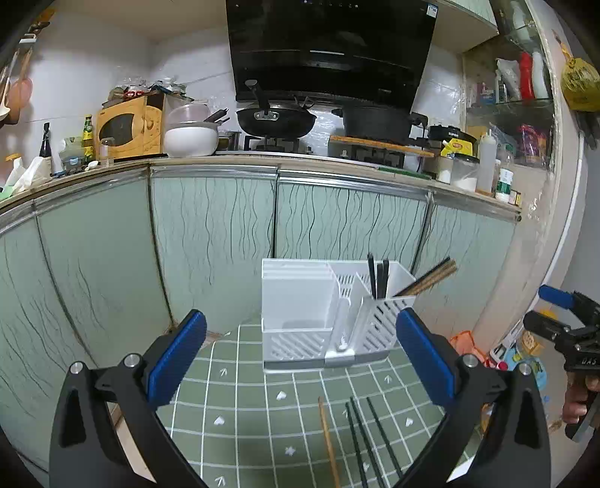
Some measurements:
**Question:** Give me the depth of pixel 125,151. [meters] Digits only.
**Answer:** 0.735

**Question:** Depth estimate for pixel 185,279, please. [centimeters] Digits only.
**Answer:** 77.9

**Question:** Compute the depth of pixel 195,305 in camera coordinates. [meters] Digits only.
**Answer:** 0.826

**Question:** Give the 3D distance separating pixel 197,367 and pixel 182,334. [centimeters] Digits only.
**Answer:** 33.8

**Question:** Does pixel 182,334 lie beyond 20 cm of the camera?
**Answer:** nope

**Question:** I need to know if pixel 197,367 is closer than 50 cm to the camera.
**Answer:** yep

